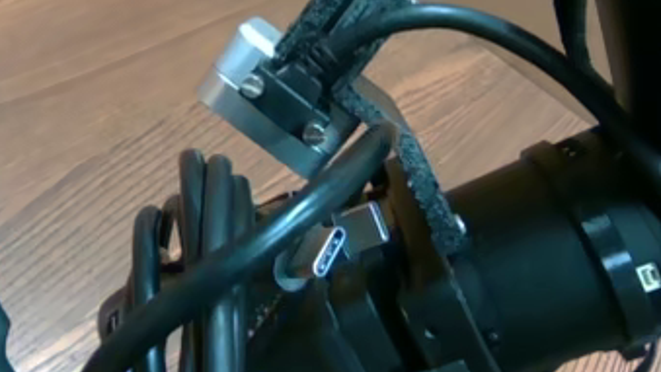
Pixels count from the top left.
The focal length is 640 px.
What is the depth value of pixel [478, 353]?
That's 14.7 centimetres.
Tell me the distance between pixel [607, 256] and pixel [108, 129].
I'd say 51.1 centimetres.
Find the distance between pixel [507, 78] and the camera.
About 93.1 centimetres.
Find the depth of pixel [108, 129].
It's 58.6 centimetres away.
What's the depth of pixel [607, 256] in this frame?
It's 16.4 centimetres away.
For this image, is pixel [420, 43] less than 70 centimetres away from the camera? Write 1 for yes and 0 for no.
0
